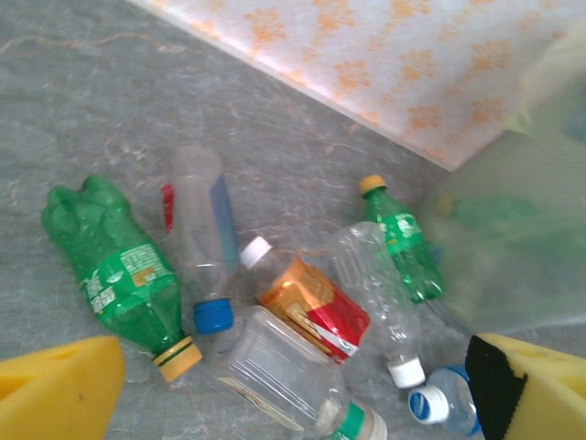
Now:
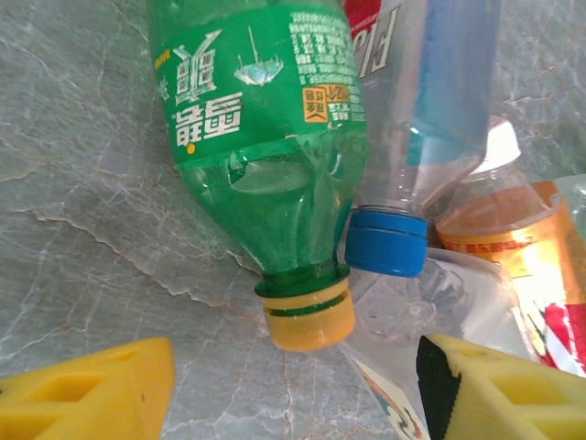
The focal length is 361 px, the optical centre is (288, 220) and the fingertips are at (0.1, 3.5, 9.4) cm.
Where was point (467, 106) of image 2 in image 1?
[223, 245]
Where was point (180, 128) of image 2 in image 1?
[94, 306]
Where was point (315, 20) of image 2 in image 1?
[130, 251]
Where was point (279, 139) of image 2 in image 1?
[130, 296]
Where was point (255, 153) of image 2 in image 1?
[124, 304]
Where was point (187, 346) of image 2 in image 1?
[132, 406]
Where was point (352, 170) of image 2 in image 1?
[169, 294]
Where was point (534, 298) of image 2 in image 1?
[298, 311]
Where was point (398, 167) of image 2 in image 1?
[200, 282]
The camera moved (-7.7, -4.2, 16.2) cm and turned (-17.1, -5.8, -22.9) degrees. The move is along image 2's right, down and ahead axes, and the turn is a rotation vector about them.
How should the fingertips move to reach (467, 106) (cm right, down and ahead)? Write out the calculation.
In image 1: (223, 245)
Lens distortion: small
Without the rotation = (223, 245) rotated by (17.1, 5.8, 22.9) degrees = (275, 118)
Parallax in x = 275 − 467 = -192 px
Pixels from centre = 275 − 288 = -13 px
Depth = (focal length × move right − pixels from centre × move ahead) ÷ parallax = (361 × (-7.7) − (-13) × 16.2) ÷ (-192) = (-2779.7 − (-210.6)) ÷ (-192) = -2569.1 ÷ (-192) = 13.4 cm
Right of the camera = (x − centre x) × depth ÷ focal length = (467 − 288) × 13.4 ÷ 361 = 6.6 cm
Down from the camera = (y − centre y) × depth ÷ focal length = (106 − 220) × 13.4 ÷ 361 = -4.2 cm
Offset = (right, down, depth) − fingertips = (6.6, -4.2, 13.4) − (0.1, 3.5, 9.4) = (6.5, -7.7, 4.0) cm
If I closed now, would that point be between the fingertips? no
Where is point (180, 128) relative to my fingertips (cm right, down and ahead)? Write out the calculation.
In image 1: (94, 306)
Lens distortion: small, but there's too little parallax to triangulate reliably
Estimated depth ≈ 9.5 cm
Right of the camera = (x − centre x) × depth ÷ focal length = (180 − 288) × 9.5 ÷ 361 = -2.8 cm
Down from the camera = (y − centre y) × depth ÷ focal length = (128 − 220) × 9.5 ÷ 361 = -2.4 cm
Offset = (right, down, depth) − fingertips = (-2.8, -2.4, 9.5) − (0.1, 3.5, 9.4) = (-2.9, -5.9, 0.1) cm
If I closed now, would that point be between the fingertips? no
